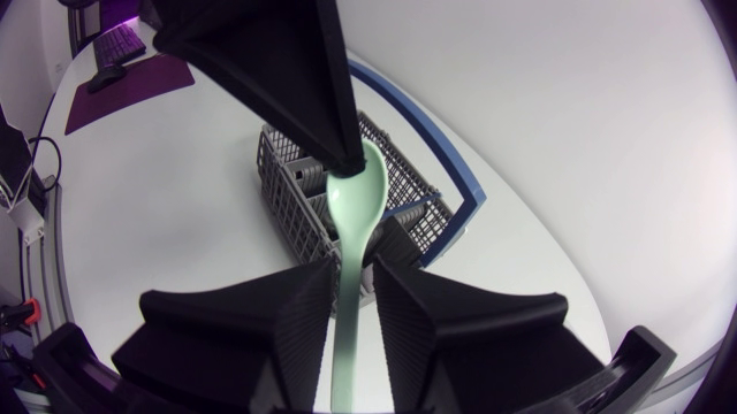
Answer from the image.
* **measured depth of the point at (192, 244):** 28.1 cm
* **closer: the point at (464, 96) or the point at (136, 243):** the point at (136, 243)
* **the point at (477, 158) distance to camera:** 62.4 cm
* **the point at (352, 54) depth value:** 80.8 cm
* **sensor-to-point at (440, 139) distance:** 18.8 cm
* **depth of the point at (147, 127):** 36.1 cm
* **dist the point at (192, 244) to the point at (136, 243):** 8.7 cm
